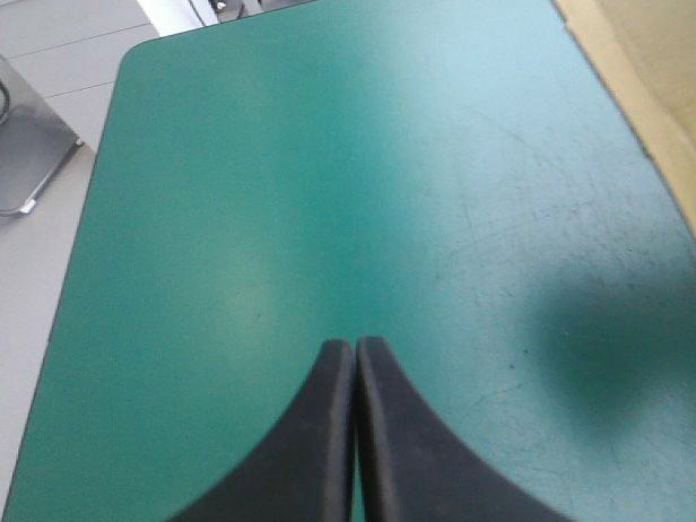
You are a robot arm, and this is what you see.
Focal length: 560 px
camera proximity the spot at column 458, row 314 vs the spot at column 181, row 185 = the spot at column 458, row 314
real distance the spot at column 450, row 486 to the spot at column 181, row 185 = 484 millimetres
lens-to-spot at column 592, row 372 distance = 345 millimetres
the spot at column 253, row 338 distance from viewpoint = 414 millimetres
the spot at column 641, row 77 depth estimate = 443 millimetres
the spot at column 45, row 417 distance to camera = 423 millimetres
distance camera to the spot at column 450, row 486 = 68 millimetres
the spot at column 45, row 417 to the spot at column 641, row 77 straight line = 526 millimetres
